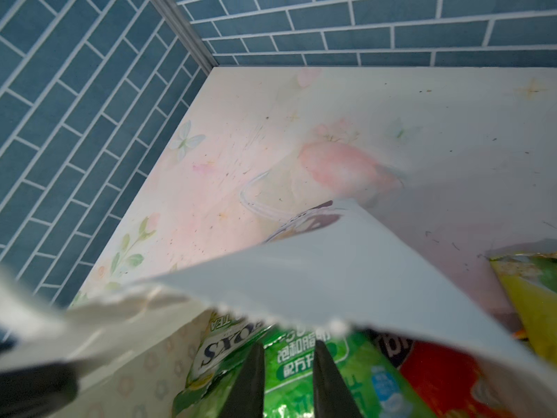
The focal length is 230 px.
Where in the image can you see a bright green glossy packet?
(288, 376)

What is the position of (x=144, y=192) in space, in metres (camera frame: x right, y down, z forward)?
(-0.325, -0.037, 0.581)

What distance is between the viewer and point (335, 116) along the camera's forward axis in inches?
16.22

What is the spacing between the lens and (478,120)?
30.6cm

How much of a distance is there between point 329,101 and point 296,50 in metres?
0.16

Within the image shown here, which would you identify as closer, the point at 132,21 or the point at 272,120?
the point at 272,120

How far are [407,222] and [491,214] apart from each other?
8.5cm

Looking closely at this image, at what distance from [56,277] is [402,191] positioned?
2.438 ft

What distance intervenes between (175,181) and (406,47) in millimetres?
506

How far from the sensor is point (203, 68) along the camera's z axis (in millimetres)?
694

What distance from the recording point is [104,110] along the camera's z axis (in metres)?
0.55

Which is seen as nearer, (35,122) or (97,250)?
(35,122)

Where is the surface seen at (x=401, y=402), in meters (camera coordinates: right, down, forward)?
(0.053, 0.078, 0.096)

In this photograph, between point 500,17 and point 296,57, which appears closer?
point 500,17

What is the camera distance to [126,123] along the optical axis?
58.6 centimetres

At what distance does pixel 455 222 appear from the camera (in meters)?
0.27

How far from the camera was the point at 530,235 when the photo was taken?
0.783 feet

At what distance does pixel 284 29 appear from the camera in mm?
482
